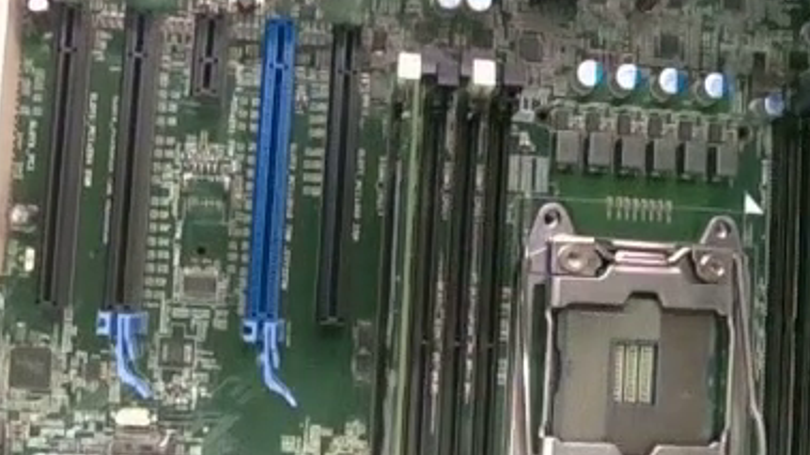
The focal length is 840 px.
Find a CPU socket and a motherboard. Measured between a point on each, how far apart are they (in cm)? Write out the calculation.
CPU socket: pixel (633, 409), depth ≈ 26.1 cm
Motherboard: pixel (338, 229), depth ≈ 25.5 cm
Difference in the image plane ≈ 10.7 cm
Depth difference = 26.1 − 25.5 = 0.6 cm
Total distance = √(difference in the image plane² + depth difference²) = √(10.7² + 0.6²) = 10.7 cm
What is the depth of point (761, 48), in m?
0.274
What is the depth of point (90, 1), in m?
0.254
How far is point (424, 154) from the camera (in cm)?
25.8
